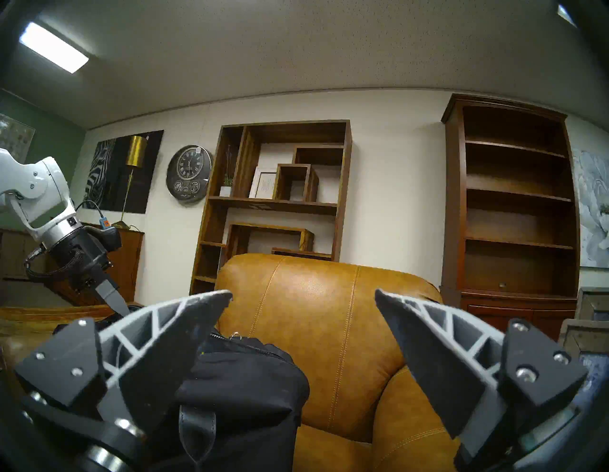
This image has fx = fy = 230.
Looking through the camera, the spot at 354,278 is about 2.5 ft away.
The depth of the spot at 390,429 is 1.3 ft.
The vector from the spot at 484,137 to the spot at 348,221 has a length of 3.9 ft.
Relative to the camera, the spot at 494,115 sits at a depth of 4.5 ft.
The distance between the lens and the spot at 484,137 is 4.9 ft.
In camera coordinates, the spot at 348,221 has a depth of 5.9 ft.
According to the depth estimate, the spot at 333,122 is 5.5 ft from the camera.
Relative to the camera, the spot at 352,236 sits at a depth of 5.9 ft.
